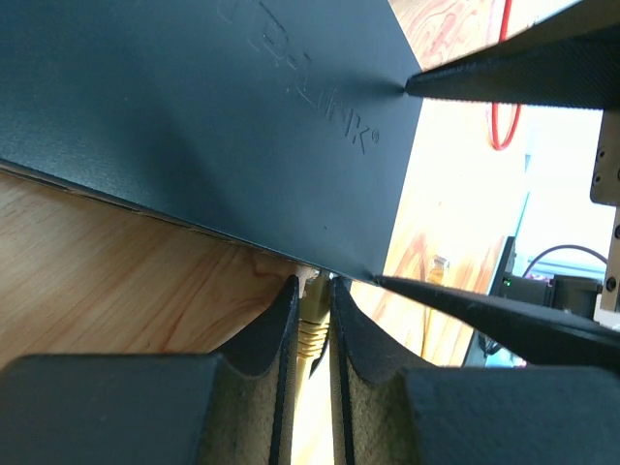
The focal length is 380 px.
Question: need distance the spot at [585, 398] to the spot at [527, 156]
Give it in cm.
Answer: 80.8

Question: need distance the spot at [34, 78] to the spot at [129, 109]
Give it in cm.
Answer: 1.4

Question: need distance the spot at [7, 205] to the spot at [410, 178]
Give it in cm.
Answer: 21.1

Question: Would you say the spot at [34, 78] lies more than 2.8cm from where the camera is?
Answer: yep

